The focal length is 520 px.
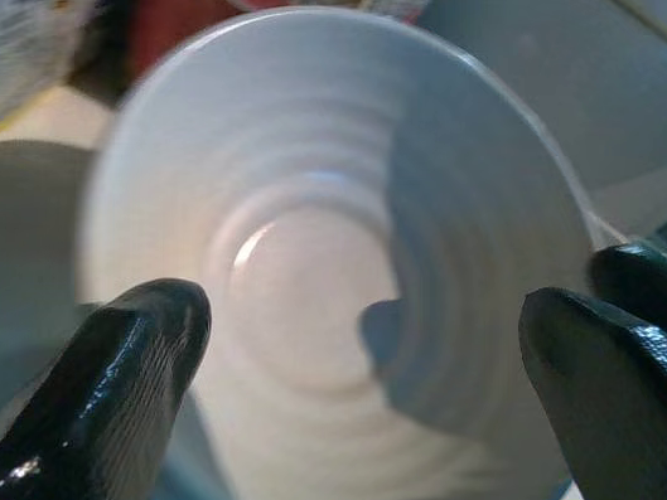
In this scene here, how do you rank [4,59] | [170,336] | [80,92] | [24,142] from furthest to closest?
[80,92] > [24,142] > [4,59] > [170,336]

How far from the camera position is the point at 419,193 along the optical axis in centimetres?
20.0

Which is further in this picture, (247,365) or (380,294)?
(380,294)

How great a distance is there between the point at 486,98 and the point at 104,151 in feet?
0.434

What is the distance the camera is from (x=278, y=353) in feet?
0.533

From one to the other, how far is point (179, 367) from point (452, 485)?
8.6cm

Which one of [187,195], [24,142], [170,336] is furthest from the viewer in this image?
[24,142]

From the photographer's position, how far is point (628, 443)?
0.070 m

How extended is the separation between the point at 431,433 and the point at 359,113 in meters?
0.113

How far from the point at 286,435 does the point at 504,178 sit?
121 mm

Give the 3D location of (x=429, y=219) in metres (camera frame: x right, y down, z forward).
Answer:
(0.037, -0.012, 0.201)

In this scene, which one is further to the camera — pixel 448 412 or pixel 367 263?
pixel 367 263

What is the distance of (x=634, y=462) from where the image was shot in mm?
69

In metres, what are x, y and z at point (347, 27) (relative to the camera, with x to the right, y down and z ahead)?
(0.004, -0.073, 0.168)

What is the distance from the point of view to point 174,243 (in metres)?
0.148

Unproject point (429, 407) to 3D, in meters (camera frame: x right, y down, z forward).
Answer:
(0.031, 0.051, 0.164)

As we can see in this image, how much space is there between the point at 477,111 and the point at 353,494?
0.136m

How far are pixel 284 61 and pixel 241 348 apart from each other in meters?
0.092

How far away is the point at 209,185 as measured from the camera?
0.528 feet

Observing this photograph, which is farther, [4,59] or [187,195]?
[4,59]

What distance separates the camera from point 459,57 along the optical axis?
0.592 ft

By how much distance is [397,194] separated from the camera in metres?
0.200

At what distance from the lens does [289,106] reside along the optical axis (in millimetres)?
176
